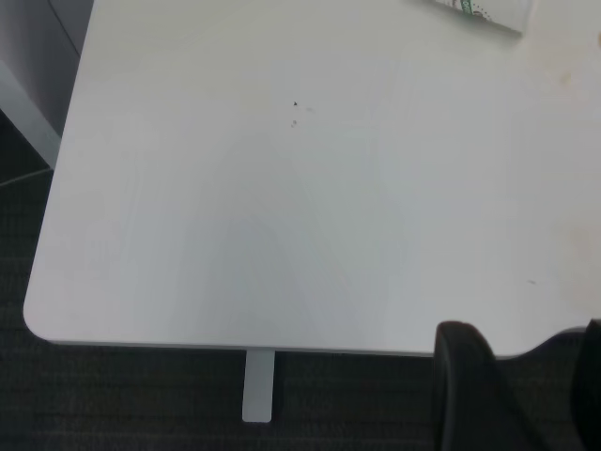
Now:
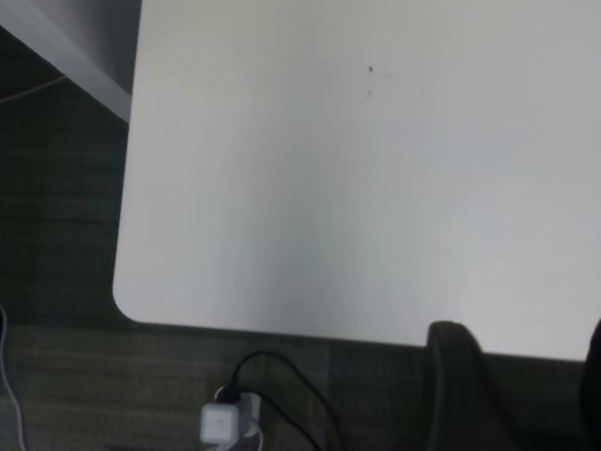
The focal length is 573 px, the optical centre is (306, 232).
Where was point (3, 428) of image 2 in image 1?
out of view
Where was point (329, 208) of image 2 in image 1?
[259, 223]
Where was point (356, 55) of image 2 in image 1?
[284, 93]
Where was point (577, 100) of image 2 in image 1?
[483, 129]
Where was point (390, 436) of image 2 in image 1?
out of view
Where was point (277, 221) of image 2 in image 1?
[207, 237]
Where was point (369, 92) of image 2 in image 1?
[297, 123]
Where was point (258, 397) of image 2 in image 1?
out of view
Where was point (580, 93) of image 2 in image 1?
[486, 123]
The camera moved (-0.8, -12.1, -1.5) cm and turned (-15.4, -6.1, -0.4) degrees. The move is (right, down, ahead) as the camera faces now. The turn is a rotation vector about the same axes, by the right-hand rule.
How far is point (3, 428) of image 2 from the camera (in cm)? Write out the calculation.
Match in image 1: out of view, so can't triangulate
Estimated depth ≈ 143.2 cm
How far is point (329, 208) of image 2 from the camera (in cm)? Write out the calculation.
Match in image 1: (259, 223)
Lens distortion: small
With the camera's turn undone = (259, 223) rotated by (15.4, 6.1, 0.4) degrees = (320, 64)
Disparity in y = 64 − 208 = -144 px
Pixels from centre = 64 − 232 = -168 px
Depth = (focal length × move down − pixels from centre × move ahead) ÷ disparity = (573 × (-12.1) − (-168) × (-1.5)) ÷ (-144) = (-6933.3 − 252) ÷ (-144) = -7185.3 ÷ (-144) = 49.9 cm
